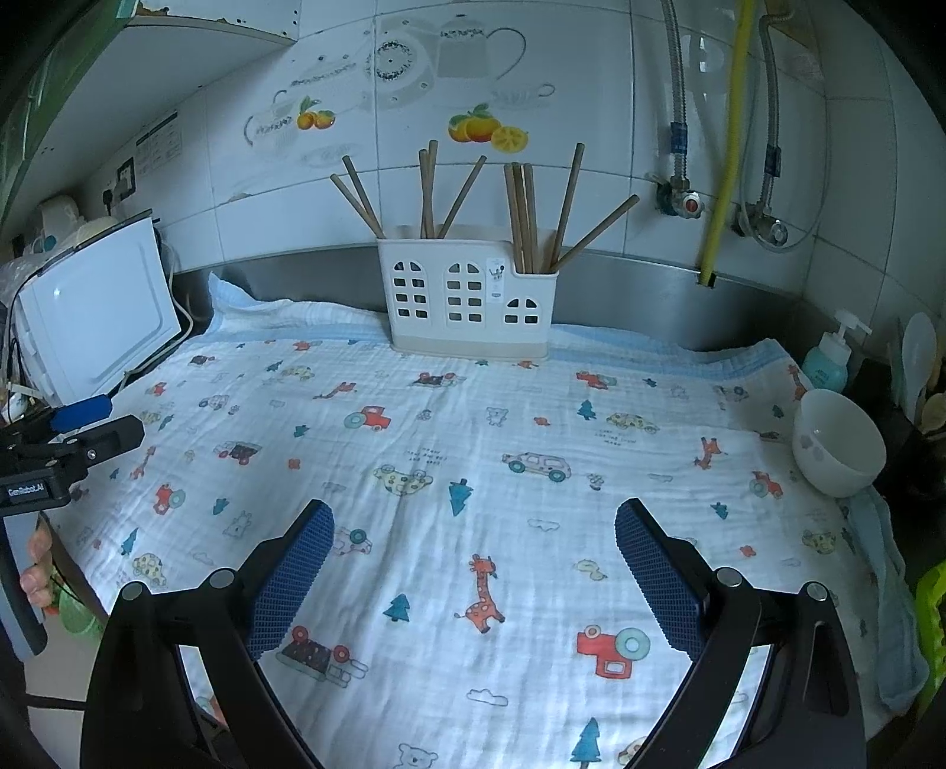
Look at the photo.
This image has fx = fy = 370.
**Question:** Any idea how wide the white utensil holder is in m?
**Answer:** 0.188 m

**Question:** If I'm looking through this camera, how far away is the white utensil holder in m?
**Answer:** 0.379 m

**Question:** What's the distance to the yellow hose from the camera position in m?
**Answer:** 0.343 m

